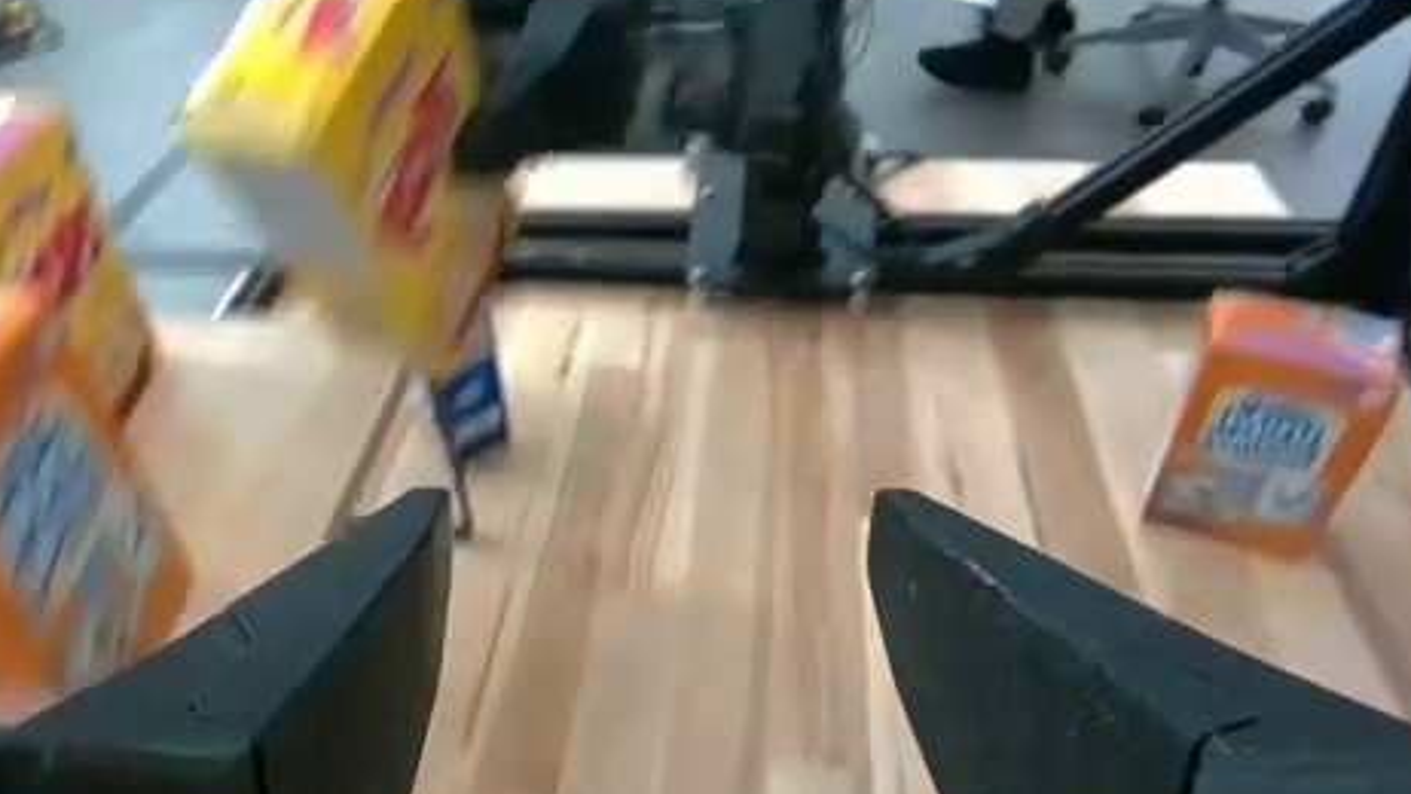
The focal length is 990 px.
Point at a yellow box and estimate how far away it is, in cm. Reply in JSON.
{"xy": [328, 102], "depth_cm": 23.7}
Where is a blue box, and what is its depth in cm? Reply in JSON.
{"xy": [471, 407], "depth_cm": 56.7}
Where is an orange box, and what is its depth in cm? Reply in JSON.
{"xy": [1293, 392], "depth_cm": 43.0}
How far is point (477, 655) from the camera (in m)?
0.486
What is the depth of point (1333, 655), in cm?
44.6
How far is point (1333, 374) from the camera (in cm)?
41.7
